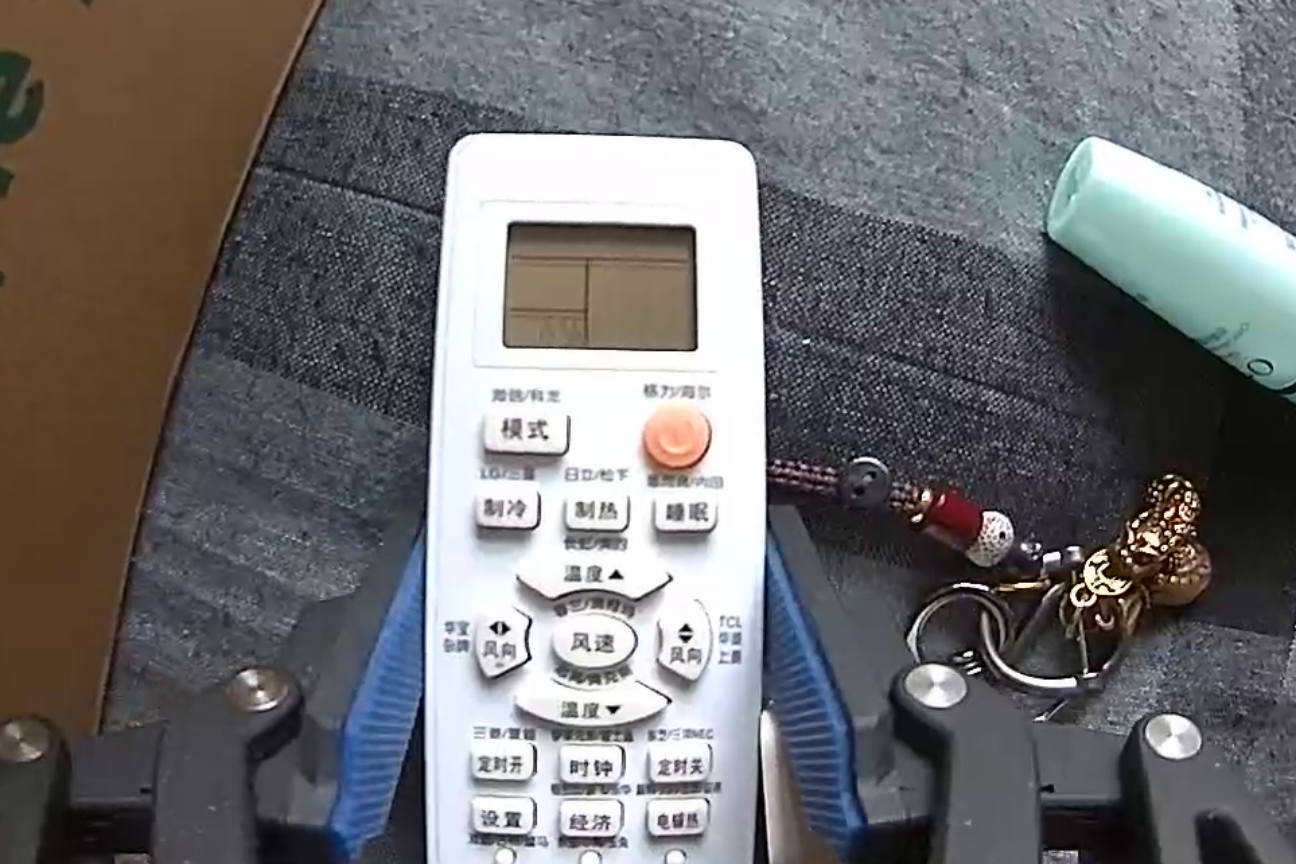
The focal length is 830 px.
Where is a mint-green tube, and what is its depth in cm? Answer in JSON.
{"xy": [1221, 272], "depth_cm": 10.6}
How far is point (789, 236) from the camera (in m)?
0.13
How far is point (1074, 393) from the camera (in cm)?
12.1
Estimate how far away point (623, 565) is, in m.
0.11
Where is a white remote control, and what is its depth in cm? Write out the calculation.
Location: (594, 490)
Edges: (426, 559), (763, 564)
Size in the image = √((763 - 426)² + (564 - 559)²) = 337 px
True size ≈ 4.6 cm
Distance from the camera = focal length × true size / size in the image = 830 × 4.6 / 337 = 11.3 cm
